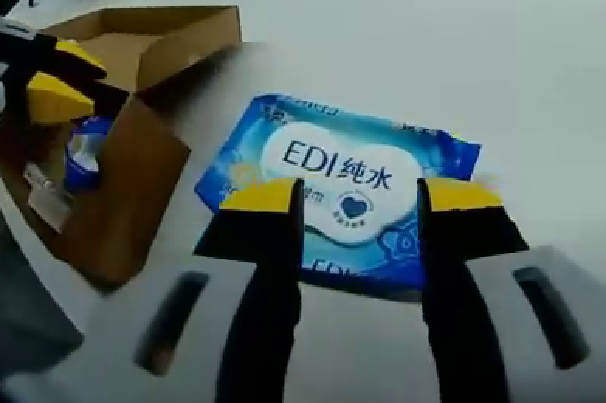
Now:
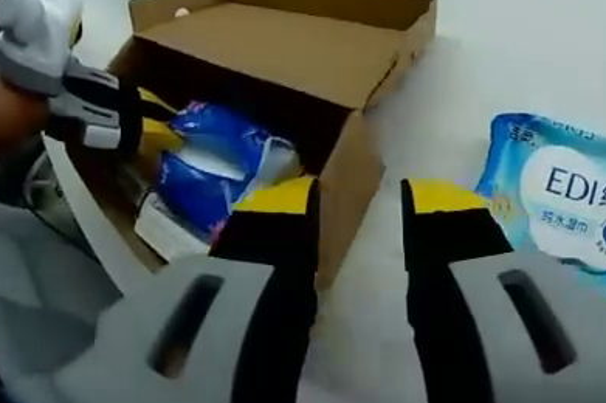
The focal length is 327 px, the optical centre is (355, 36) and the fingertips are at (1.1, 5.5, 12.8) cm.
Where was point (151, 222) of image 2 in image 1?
[39, 197]
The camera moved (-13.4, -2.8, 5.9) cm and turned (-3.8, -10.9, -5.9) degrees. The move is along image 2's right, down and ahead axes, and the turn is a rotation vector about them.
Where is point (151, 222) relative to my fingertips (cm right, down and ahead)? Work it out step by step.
Same point in image 1: (39, 197)
Lens distortion: too large to triangulate
Depth ≈ 17.5 cm
Right of the camera ≈ -14.9 cm
Down from the camera ≈ 13.6 cm
From the fingertips = (right, down, depth) - fingertips = (-14.9, 13.6, 17.5) - (1.1, 5.5, 12.8) = (-16.0, 8.1, 4.7) cm
Would the fingertips close on that exact spot? no
